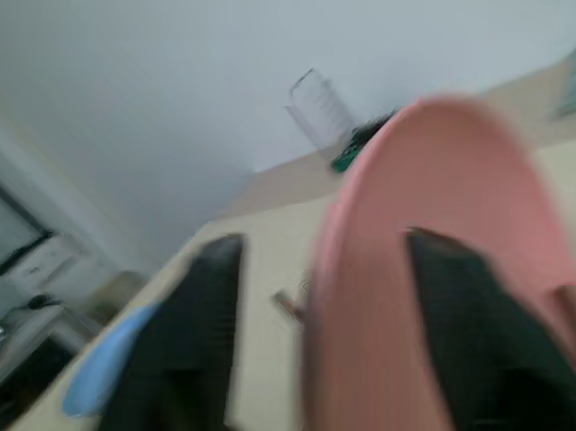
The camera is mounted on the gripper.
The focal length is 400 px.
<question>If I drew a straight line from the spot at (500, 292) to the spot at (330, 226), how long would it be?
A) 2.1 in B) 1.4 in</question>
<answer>B</answer>
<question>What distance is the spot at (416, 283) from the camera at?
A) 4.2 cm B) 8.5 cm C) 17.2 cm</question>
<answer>B</answer>
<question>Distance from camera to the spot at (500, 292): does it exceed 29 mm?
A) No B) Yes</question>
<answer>B</answer>
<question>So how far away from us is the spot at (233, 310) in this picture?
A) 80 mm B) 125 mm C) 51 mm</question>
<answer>A</answer>
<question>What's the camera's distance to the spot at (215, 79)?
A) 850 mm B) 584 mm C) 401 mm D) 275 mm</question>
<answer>A</answer>
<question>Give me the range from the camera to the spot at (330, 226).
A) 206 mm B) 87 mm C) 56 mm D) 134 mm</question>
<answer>B</answer>
